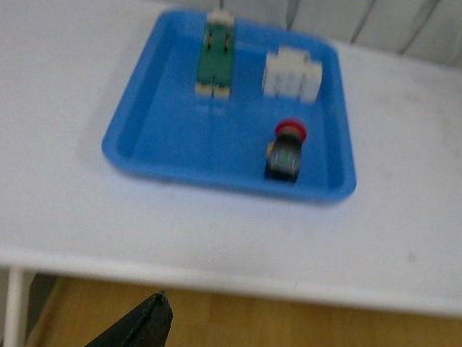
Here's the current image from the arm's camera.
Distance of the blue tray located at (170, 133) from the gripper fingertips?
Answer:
about 15.7 inches
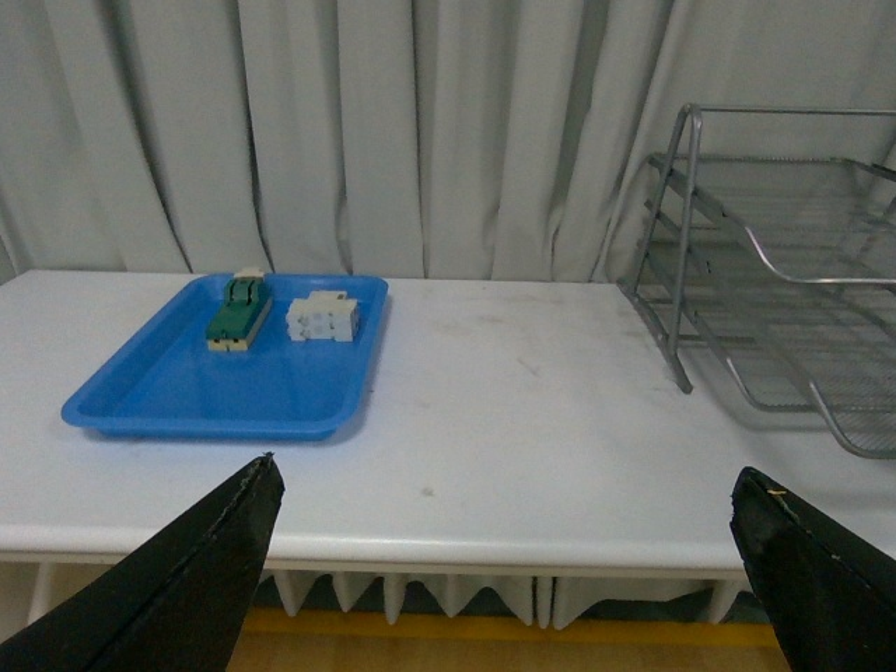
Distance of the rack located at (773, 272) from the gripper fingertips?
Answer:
about 16.9 inches
